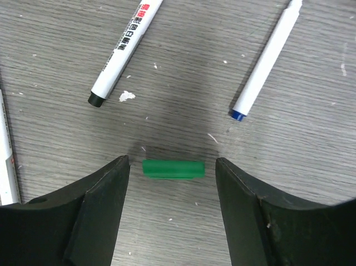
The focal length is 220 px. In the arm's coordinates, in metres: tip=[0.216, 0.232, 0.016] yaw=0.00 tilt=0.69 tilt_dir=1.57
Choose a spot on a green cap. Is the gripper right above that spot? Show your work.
Green cap: at (173, 168)
Spot straight below the gripper: (171, 161)
Gap right in the image: about 0.001 m
Gap up in the image: about -0.004 m
Image right, in the arm's axes = (cos(yaw), sin(yaw)) = (cos(0.00), sin(0.00)) = (1.000, 0.000)
Image up, in the arm's axes = (-sin(yaw), cos(yaw)) = (0.000, 1.000)
Move = gap right * image right + gap up * image up = 0.001 * (1.000, 0.000) + (-0.004) * (0.000, 1.000) = (0.001, -0.004) m
New position = tip + move = (0.216, 0.232) + (0.001, -0.004) = (0.217, 0.228) m
Length of the move = sqrt(0.001^2 + (-0.004)^2) = 0.004 m
Lined up (within 0.02 m)? 0.004 < 0.02, so yes
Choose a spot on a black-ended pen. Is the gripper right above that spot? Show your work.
Black-ended pen: at (125, 46)
Spot straight below the gripper: (171, 161)
Gap right in the image: about -0.027 m
Gap up in the image: about 0.073 m
Image right, in the arm's axes = (cos(yaw), sin(yaw)) = (cos(0.00), sin(0.00)) = (1.000, 0.000)
Image up, in the arm's axes = (-sin(yaw), cos(yaw)) = (0.000, 1.000)
Move = gap right * image right + gap up * image up = -0.027 * (1.000, 0.000) + 0.073 * (0.000, 1.000) = (-0.027, 0.073) m
New position = tip + move = (0.216, 0.232) + (-0.027, 0.073) = (0.189, 0.305) m
Length of the move = sqrt((-0.027)^2 + 0.073^2) = 0.078 m
Lined up (within 0.02 m)? 0.078 >= 0.02, so no
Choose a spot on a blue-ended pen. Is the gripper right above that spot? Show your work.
Blue-ended pen: at (267, 61)
Spot straight below the gripper: (171, 161)
Gap right in the image: about 0.059 m
Gap up in the image: about 0.065 m
Image right, in the arm's axes = (cos(yaw), sin(yaw)) = (cos(0.00), sin(0.00)) = (1.000, 0.000)
Image up, in the arm's axes = (-sin(yaw), cos(yaw)) = (0.000, 1.000)
Move = gap right * image right + gap up * image up = 0.059 * (1.000, 0.000) + 0.065 * (0.000, 1.000) = (0.059, 0.065) m
New position = tip + move = (0.216, 0.232) + (0.059, 0.065) = (0.275, 0.297) m
Length of the move = sqrt(0.059^2 + 0.065^2) = 0.088 m
Lined up (within 0.02 m)? 0.088 >= 0.02, so no
